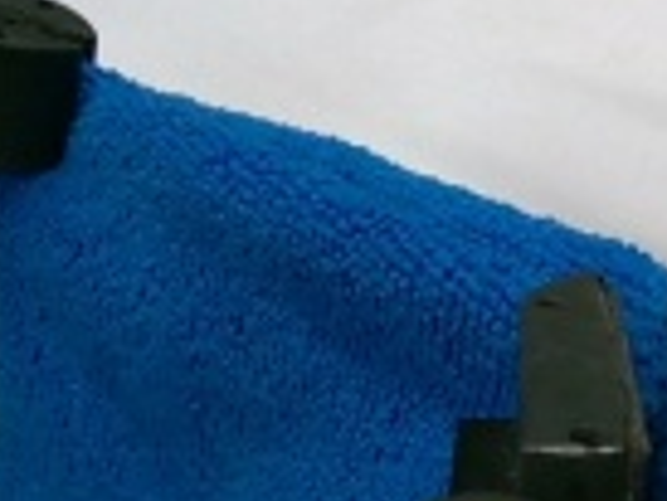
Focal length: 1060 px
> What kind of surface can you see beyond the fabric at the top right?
It is a plain, pale whitish surface.
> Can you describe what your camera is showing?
I see a fuzzy blue cloth against a plain whitish background, with dark gripper fingers at the left and lower right edges.
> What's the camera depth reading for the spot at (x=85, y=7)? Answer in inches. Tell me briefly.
Close to 22.3 inches.
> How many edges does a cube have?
A cube has twelve edges.
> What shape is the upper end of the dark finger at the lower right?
It narrows to a blunt, slightly rounded tip.
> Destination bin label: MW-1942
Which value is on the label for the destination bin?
The destination bin label says MW-1942.
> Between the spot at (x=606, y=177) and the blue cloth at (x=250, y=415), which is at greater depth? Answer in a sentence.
The spot at (x=606, y=177) is the farther one.
